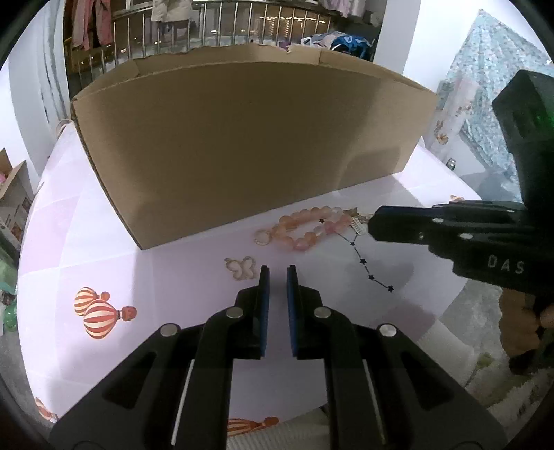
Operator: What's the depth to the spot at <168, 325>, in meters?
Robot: It's roughly 0.064 m from the lens.
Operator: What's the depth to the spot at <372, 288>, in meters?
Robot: It's roughly 0.138 m from the lens.
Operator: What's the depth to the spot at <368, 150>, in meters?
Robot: It's roughly 0.172 m from the lens.
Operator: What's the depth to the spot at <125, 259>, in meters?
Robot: It's roughly 0.127 m from the lens.
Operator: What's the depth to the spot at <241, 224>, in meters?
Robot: It's roughly 0.161 m from the lens.
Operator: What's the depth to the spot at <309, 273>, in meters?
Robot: It's roughly 0.141 m from the lens.
